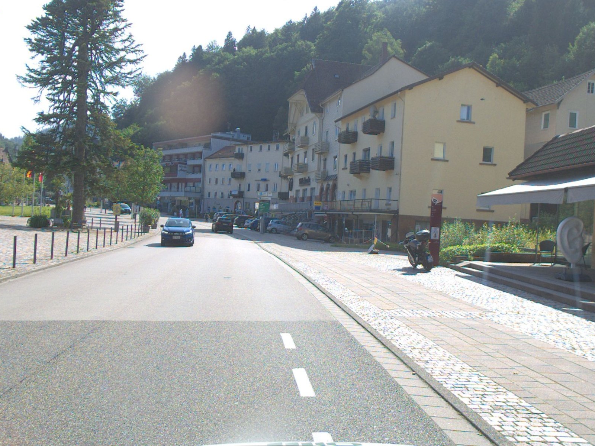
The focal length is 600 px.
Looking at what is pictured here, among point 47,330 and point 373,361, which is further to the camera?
point 47,330

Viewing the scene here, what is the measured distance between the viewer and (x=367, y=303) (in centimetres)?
1160

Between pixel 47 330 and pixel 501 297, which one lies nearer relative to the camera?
pixel 47 330

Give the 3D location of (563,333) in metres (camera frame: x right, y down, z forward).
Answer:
(4.10, 1.62, 9.37)

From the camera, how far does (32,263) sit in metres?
18.7

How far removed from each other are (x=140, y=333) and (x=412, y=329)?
397 cm

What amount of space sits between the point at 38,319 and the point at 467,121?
152 ft

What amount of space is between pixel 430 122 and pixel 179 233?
25.6 m

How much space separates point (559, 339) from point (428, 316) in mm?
2228

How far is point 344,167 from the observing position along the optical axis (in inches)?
2520

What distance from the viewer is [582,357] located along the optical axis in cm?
754

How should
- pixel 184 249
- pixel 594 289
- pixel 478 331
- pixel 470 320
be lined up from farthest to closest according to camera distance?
pixel 184 249, pixel 594 289, pixel 470 320, pixel 478 331

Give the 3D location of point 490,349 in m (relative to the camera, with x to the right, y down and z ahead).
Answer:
(2.45, 1.54, 7.72)

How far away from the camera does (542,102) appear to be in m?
58.2

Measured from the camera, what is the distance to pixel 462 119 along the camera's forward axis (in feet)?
168

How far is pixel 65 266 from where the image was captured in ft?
61.2

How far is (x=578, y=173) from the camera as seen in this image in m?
18.8

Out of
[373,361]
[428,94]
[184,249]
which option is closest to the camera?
[373,361]

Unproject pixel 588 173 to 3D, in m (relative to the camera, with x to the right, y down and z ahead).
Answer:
(8.67, -1.41, 18.08)

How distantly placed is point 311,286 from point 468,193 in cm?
3876

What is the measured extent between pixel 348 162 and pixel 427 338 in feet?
179

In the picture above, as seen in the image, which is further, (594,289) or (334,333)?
(594,289)

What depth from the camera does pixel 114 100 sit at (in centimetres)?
4187
